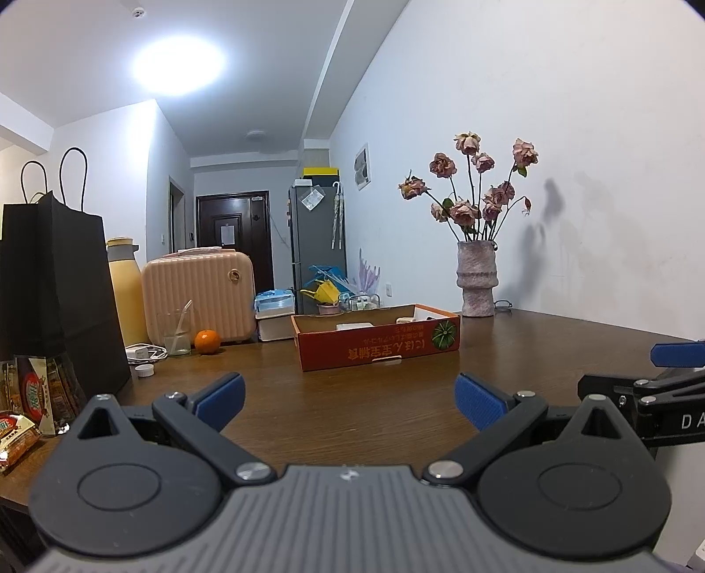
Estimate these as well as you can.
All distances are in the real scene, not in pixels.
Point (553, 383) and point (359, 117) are 274.5 centimetres apart.
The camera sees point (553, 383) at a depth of 41.0 centimetres.
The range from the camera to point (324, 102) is 287.1 centimetres.
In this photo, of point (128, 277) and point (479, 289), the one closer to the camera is point (128, 277).
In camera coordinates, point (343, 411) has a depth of 40.6 centimetres.
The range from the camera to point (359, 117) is 257.5 centimetres.
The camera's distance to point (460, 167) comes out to 130.9 centimetres.
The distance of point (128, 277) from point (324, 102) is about 287.2 centimetres.
